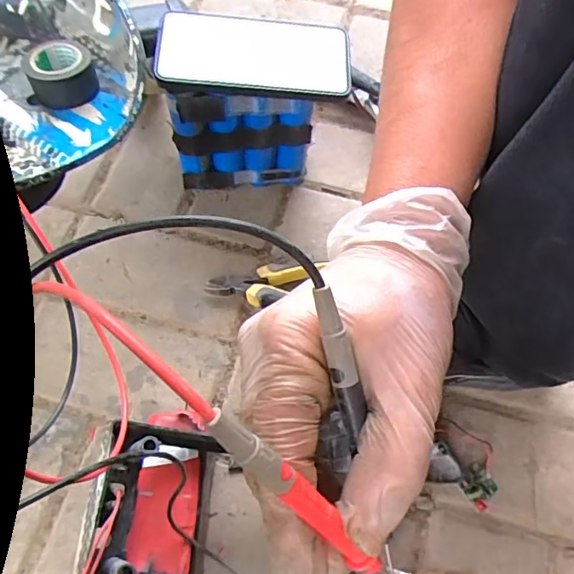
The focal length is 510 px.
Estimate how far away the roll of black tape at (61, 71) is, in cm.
37.6
